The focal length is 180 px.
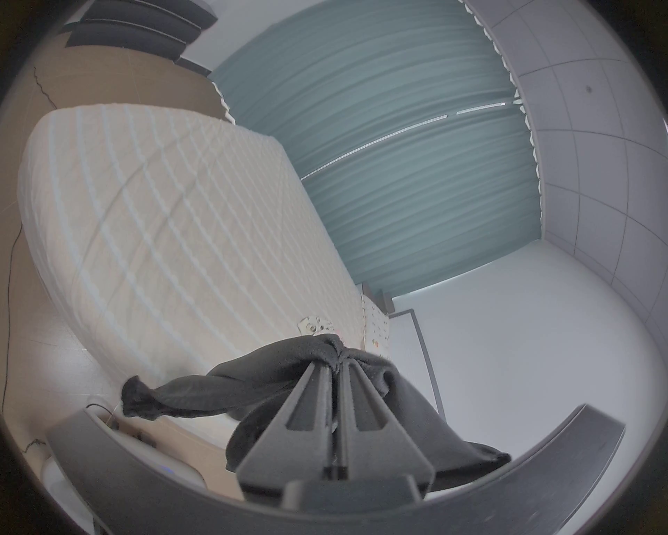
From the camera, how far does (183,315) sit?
0.303 meters

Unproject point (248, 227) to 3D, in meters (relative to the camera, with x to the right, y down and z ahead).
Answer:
(-0.299, -0.143, 0.602)

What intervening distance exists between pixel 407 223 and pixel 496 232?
114.1 centimetres

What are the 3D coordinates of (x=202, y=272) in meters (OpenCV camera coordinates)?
(-0.315, 0.012, 0.379)

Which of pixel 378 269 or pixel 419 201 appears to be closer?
pixel 419 201

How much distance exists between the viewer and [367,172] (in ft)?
5.059

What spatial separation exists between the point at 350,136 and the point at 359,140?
88 millimetres

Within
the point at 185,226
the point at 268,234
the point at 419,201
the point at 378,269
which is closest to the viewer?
the point at 185,226

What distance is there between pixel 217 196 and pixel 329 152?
133.3cm

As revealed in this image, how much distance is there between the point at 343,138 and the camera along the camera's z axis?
140.8 cm

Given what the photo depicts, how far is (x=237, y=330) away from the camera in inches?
16.46

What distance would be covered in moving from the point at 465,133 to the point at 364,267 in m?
1.746

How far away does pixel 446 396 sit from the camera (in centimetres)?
99.1

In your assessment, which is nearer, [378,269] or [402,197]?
[402,197]

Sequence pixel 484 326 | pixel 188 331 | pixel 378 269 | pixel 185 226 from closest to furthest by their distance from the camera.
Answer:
pixel 188 331, pixel 185 226, pixel 484 326, pixel 378 269

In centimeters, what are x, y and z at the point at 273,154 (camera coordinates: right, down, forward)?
(-38.8, -73.8, 102.9)

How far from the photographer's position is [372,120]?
1301 mm

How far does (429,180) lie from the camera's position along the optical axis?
1.495 meters

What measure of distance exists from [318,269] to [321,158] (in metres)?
1.115

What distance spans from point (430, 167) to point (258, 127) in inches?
66.38

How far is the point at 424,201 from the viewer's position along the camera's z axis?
1597mm

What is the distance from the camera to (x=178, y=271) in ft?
1.051

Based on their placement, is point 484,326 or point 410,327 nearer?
point 484,326
